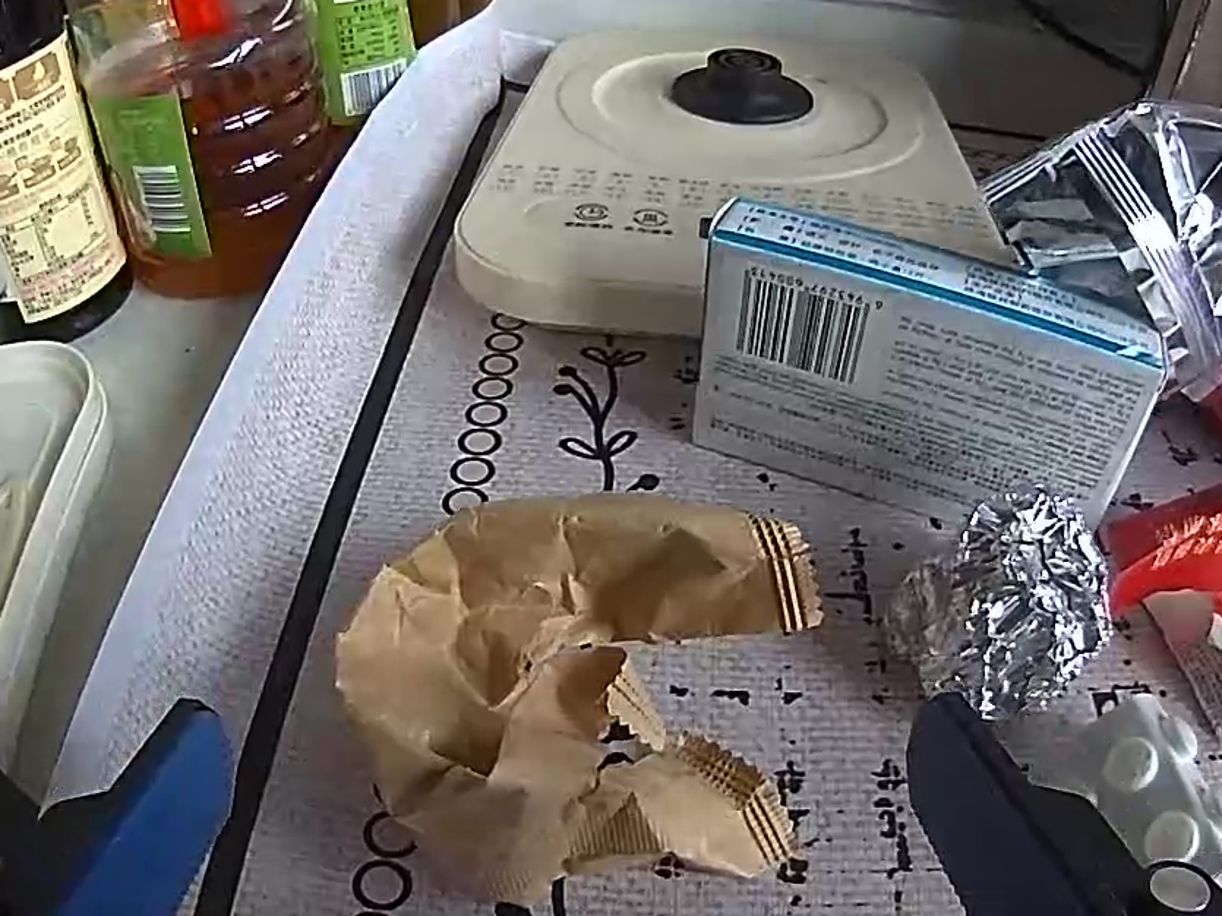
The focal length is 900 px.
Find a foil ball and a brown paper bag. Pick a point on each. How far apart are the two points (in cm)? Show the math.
Foil ball: at (1000, 616), depth ≈ 15.6 cm
Brown paper bag: at (479, 596), depth ≈ 17.3 cm
Gap across the image ≈ 10.0 cm
Depth gap = 17.3 − 15.6 = 1.7 cm
Straight-line distance = √(gap across the image² + depth gap²) = √(10.0² + 1.7²) = 10.1 cm
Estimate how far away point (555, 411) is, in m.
0.244
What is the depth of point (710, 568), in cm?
15.9
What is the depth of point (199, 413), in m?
0.250
